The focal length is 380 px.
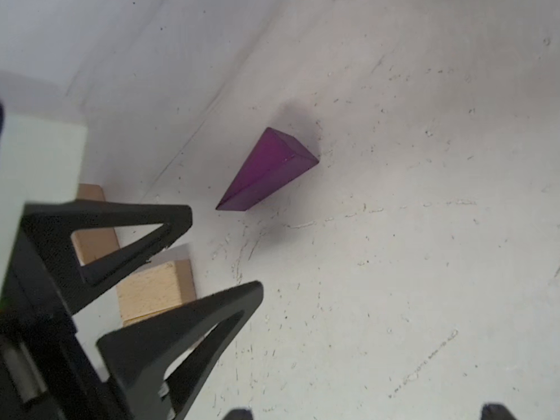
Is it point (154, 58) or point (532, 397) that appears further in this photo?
point (154, 58)

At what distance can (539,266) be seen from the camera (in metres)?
0.17

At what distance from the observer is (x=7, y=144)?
0.13 metres

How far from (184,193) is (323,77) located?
0.13 meters

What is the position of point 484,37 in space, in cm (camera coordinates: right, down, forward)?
(11.3, -8.9, 19.1)

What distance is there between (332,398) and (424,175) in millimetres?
139

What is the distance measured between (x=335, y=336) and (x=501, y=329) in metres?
0.10

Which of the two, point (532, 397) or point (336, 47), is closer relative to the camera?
point (532, 397)

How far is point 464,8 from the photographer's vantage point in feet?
0.65

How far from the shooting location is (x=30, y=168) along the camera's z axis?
0.448 feet

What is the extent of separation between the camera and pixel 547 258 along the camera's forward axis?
0.553ft

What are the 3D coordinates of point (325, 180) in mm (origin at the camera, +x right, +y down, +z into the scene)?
(31, -17, 242)

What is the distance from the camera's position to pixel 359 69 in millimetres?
233

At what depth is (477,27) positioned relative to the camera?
0.19m

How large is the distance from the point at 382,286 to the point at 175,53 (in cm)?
23.2

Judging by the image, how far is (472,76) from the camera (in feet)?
0.64

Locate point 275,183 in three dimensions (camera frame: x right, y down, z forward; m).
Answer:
(0.000, -0.016, 0.253)

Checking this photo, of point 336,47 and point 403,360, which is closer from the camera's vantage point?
point 403,360

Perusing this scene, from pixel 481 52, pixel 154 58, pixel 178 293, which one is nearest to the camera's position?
pixel 481 52

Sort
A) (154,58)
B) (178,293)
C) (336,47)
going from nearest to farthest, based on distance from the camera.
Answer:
(336,47) < (178,293) < (154,58)

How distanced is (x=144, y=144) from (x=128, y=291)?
0.354ft

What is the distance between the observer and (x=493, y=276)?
0.18 meters

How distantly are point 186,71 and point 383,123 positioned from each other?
0.17 metres
